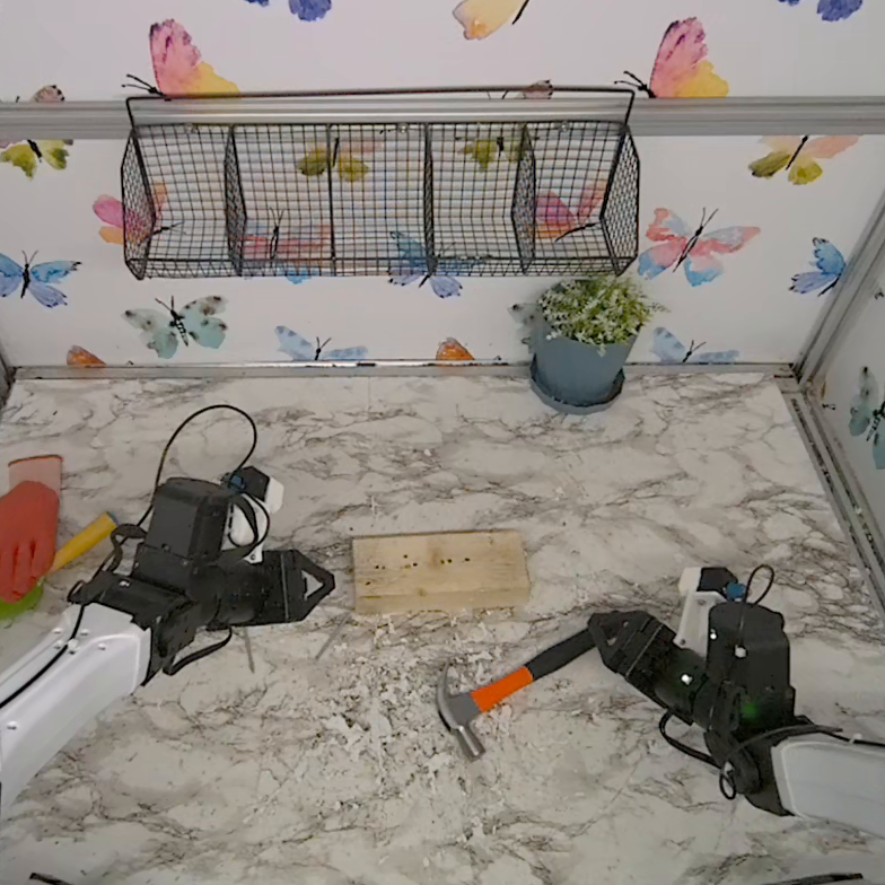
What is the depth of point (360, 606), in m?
0.975
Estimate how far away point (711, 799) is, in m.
0.857
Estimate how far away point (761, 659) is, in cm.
70.3
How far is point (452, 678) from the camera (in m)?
0.938
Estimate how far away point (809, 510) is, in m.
1.085
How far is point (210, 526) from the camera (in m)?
0.696
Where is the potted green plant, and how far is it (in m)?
(589, 326), 1.091 m
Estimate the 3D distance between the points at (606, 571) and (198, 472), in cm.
53.4
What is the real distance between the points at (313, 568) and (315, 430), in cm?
37.5
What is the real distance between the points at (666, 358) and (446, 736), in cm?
68.2
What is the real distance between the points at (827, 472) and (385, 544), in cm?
62.2
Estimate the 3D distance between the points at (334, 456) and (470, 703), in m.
0.383
